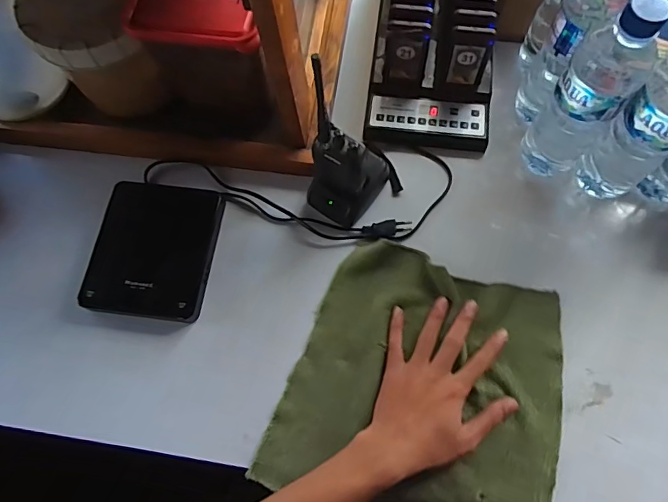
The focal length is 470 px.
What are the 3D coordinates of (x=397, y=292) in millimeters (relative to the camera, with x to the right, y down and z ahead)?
(68, 43, 504)

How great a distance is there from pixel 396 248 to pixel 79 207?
0.353 m

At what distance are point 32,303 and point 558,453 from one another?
554 mm

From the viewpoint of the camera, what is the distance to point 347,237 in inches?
20.96

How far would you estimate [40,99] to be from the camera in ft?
1.798

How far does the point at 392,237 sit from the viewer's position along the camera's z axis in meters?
0.518

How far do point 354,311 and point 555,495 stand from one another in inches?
9.92

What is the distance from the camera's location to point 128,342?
1.638ft

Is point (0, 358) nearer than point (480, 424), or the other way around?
point (480, 424)

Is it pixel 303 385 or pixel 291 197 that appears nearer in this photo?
pixel 303 385

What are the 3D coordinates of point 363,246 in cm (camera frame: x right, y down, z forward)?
(3.2, -0.5, 51.6)

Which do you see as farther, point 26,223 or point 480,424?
point 26,223

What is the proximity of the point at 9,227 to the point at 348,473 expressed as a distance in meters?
0.449

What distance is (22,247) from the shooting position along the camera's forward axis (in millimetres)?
526

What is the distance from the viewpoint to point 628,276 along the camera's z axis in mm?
507

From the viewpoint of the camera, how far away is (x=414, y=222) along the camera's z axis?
532 mm

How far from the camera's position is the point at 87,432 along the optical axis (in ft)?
1.584

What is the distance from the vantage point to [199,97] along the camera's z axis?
0.551 meters

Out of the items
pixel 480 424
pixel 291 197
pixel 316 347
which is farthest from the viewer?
pixel 291 197

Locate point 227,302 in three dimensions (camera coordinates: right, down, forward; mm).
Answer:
(-114, 54, 515)

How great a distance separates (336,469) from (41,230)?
0.398 metres

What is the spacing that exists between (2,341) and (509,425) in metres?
0.527

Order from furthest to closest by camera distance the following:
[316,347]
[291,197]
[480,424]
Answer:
[291,197], [316,347], [480,424]
